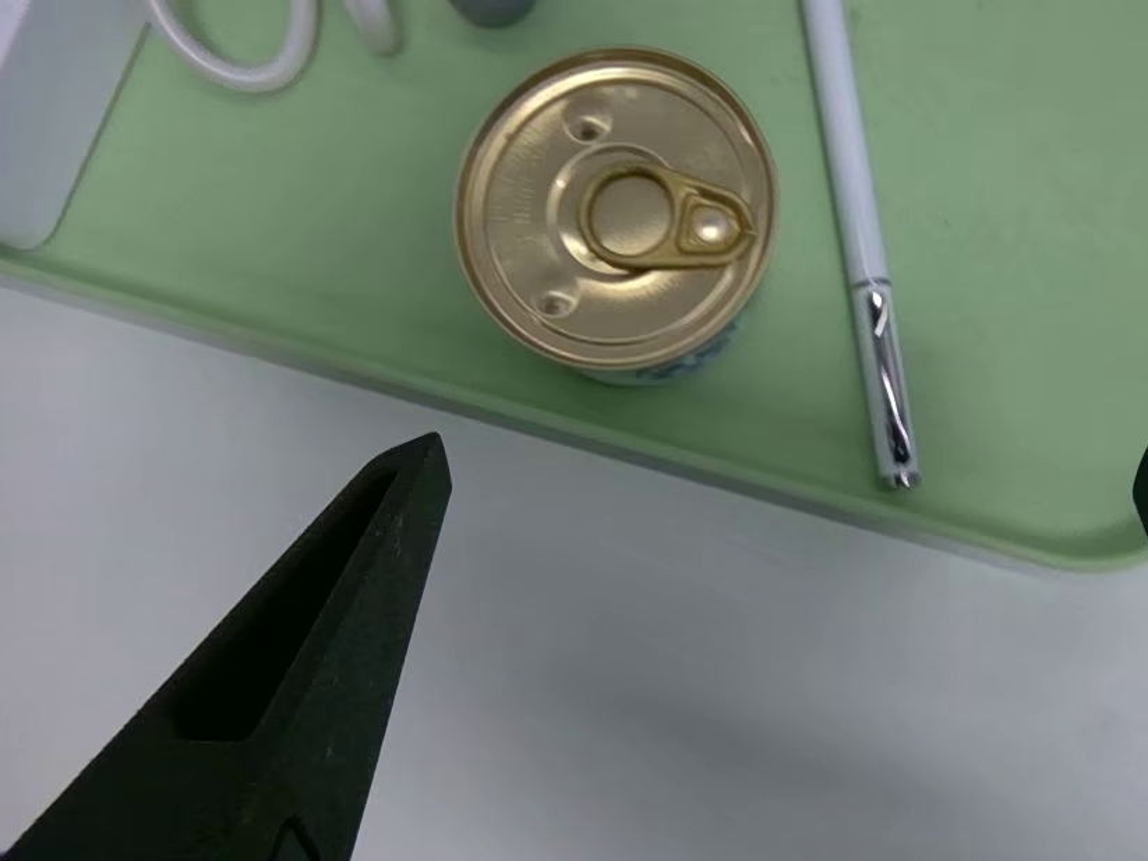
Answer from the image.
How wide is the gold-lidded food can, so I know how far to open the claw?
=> About 6.5 cm, judging by the image.
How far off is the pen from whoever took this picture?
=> 20.9 cm.
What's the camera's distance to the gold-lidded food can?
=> About 18.4 cm from the camera.
